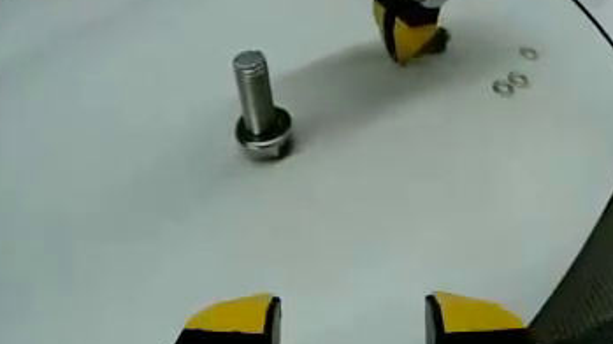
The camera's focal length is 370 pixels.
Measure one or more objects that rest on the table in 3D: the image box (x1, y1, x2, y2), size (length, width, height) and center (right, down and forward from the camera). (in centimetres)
- silver metal bolt: [234, 51, 293, 160]; [3.4, 2.3, 6.9]; [-2.8, -3.6, 22.3] cm

